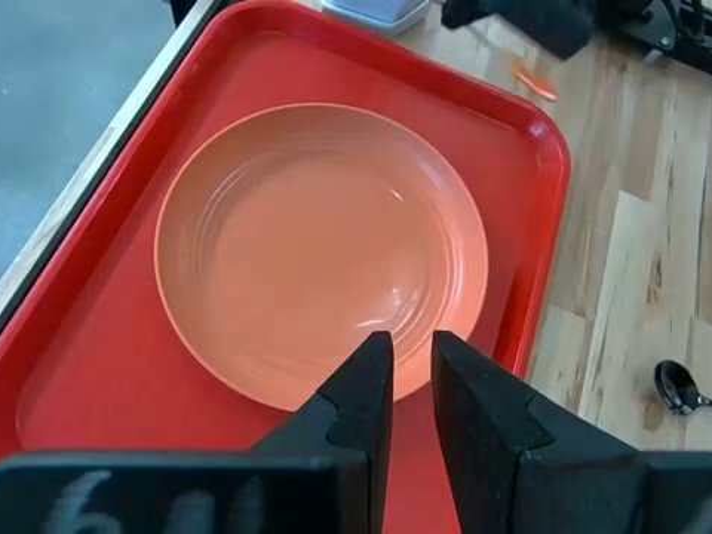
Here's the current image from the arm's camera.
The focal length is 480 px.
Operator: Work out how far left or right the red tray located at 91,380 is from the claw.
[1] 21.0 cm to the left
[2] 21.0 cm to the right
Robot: [1]
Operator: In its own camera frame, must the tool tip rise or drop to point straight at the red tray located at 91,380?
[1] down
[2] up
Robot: [1]
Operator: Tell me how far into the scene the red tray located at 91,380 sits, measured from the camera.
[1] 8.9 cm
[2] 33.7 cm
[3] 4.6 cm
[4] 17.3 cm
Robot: [2]
